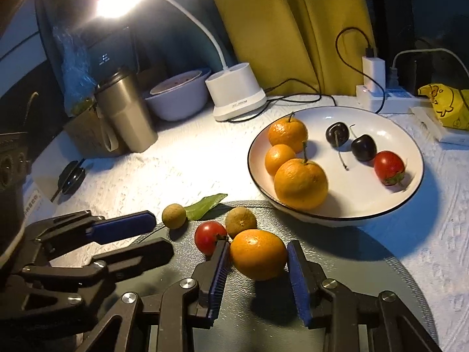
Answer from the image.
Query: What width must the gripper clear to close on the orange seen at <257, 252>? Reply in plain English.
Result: The breadth of the orange seen at <257, 252> is about 0.034 m.
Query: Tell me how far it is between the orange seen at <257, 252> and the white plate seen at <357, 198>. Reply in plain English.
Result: The actual distance between the orange seen at <257, 252> and the white plate seen at <357, 198> is close to 0.105 m.
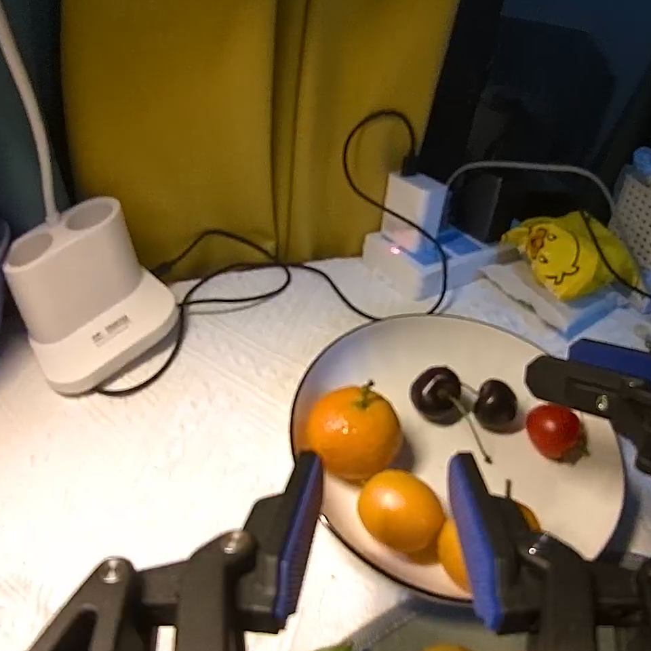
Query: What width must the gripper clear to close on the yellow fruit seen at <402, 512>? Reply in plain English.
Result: The breadth of the yellow fruit seen at <402, 512> is about 0.036 m.
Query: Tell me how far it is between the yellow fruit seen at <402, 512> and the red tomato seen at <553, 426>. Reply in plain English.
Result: The actual distance between the yellow fruit seen at <402, 512> and the red tomato seen at <553, 426> is close to 0.102 m.
